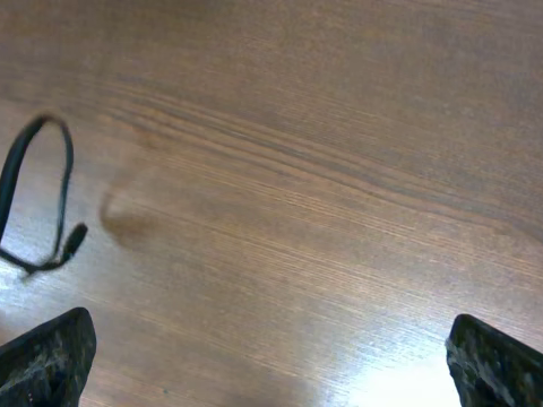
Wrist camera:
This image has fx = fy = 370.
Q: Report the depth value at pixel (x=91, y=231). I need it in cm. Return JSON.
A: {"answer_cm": 35.8}
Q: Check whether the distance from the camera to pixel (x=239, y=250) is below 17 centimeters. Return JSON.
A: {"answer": false}
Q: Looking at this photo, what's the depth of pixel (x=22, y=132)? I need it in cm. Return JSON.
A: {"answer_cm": 36.4}
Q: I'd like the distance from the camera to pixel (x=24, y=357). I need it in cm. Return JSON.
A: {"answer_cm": 6.9}
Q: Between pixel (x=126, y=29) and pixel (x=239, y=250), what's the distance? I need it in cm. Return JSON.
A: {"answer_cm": 23.7}
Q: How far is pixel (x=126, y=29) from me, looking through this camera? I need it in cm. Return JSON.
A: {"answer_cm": 35.0}
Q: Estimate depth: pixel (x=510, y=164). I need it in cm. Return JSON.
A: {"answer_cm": 31.4}
